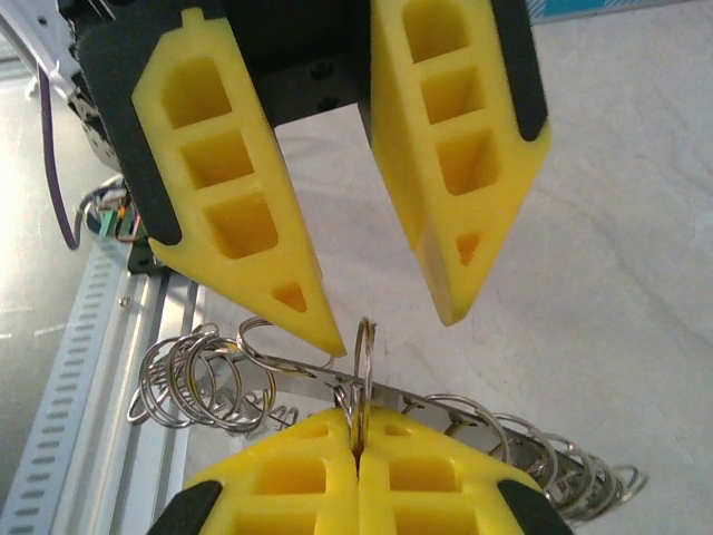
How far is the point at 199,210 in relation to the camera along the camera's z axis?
2.97 inches

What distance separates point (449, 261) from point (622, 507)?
0.276 m

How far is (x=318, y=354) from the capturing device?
0.344 meters

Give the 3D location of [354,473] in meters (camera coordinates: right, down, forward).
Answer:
(0.001, 0.031, 0.066)

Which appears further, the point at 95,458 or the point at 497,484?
the point at 95,458

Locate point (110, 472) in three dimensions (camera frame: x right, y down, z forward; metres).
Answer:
(-0.173, 0.146, 0.311)

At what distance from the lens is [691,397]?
294 millimetres

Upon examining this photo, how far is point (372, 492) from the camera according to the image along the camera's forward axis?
0.060m

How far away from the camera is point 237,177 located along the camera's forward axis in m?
0.084

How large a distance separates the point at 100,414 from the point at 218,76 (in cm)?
34.3

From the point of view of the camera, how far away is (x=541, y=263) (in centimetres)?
36.6

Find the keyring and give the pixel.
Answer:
(295, 366)

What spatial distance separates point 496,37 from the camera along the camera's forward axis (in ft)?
0.251

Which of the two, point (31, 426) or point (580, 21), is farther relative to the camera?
point (580, 21)

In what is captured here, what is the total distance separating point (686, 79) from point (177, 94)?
0.585 meters

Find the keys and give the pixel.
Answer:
(202,380)

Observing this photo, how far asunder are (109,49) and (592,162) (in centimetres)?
44.8

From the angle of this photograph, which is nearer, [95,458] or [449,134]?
[449,134]

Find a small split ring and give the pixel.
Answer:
[364,357]

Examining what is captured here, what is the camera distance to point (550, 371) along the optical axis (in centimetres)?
31.5
